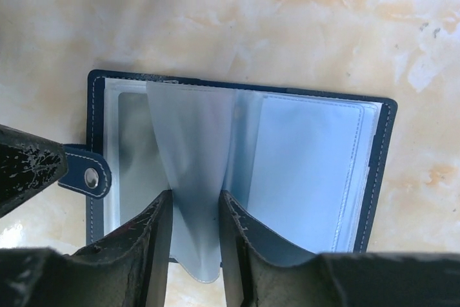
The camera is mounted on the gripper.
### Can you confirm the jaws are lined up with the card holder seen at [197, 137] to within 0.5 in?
No.

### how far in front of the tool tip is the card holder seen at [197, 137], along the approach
Approximately 1.8 cm.

